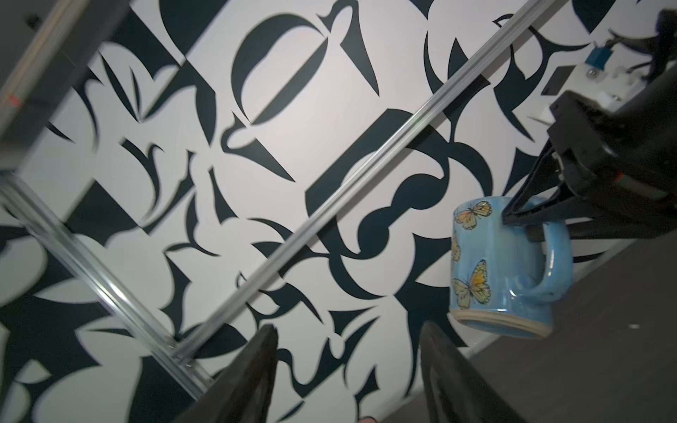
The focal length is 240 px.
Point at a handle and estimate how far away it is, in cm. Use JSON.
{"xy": [548, 291], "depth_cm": 17.6}
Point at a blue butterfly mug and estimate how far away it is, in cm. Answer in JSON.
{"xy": [508, 282], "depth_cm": 20.0}
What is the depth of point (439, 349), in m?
0.081
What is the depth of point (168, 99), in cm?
48.3
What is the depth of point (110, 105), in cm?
49.3
